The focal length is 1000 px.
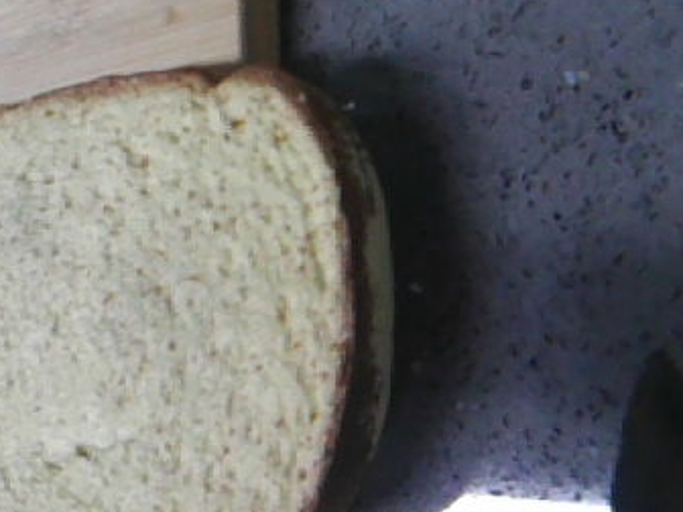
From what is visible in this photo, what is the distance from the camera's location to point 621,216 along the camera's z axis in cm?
20.0

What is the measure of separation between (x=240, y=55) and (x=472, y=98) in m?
0.056

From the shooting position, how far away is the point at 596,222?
0.664ft

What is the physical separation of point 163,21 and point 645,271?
0.131 metres

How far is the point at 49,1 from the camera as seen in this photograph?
275mm

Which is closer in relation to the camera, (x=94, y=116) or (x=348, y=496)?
(x=348, y=496)

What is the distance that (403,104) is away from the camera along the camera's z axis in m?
0.229

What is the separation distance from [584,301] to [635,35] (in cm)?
5.3

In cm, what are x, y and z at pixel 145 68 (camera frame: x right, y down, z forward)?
(-5.1, -4.8, 25.3)

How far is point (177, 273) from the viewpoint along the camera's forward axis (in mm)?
218

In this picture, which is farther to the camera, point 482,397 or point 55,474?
point 55,474

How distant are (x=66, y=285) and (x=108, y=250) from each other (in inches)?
0.65

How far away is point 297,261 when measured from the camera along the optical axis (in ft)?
0.657

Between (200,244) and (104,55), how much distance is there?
0.078 metres

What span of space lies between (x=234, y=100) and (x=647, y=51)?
83 mm

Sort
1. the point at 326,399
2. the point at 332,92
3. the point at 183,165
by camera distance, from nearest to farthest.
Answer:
the point at 326,399
the point at 183,165
the point at 332,92

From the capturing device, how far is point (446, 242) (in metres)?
0.221

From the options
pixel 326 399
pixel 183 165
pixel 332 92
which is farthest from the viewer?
pixel 332 92

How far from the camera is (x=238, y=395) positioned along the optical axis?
206 millimetres

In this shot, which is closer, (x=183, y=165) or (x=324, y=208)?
(x=324, y=208)

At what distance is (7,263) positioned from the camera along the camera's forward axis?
9.93 inches

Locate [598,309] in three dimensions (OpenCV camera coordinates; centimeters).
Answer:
(5.0, 1.0, 20.1)

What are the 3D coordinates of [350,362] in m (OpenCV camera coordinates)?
(0.002, 0.020, 0.193)
